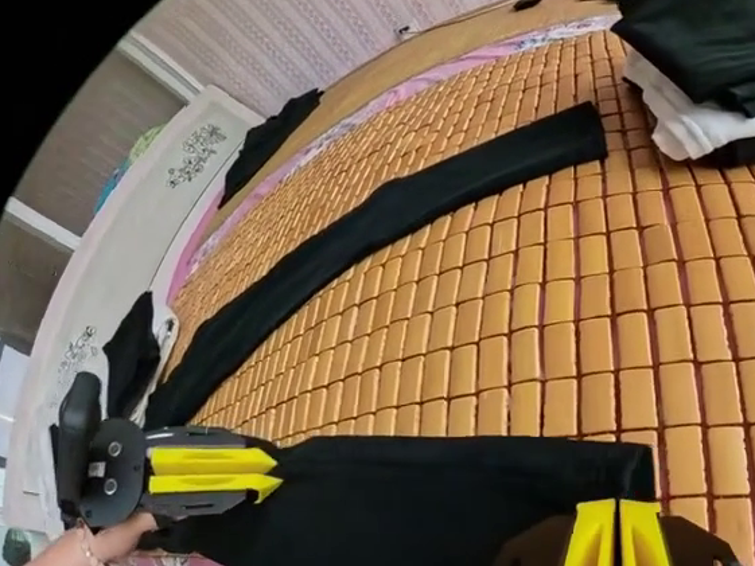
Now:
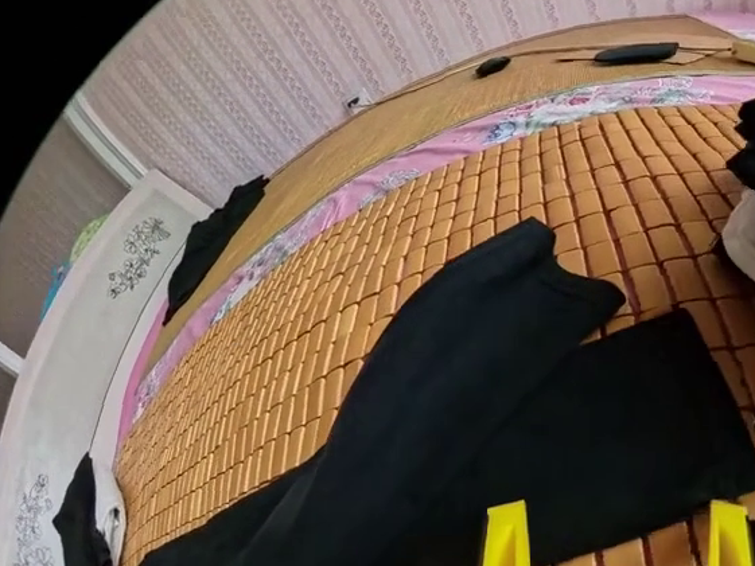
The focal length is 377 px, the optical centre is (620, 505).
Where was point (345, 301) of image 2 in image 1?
[407, 134]
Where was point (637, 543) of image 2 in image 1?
[547, 176]
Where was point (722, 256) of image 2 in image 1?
[631, 85]
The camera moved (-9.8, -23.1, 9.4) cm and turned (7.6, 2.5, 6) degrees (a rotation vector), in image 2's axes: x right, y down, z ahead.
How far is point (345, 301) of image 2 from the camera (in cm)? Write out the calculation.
Match in image 1: (407, 134)
Lens distortion: too large to triangulate
Depth by eye ≈ 24.5 cm
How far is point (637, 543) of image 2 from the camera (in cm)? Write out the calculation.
Match in image 1: (547, 176)
Lens distortion: too large to triangulate
Depth by eye ≈ 15.8 cm
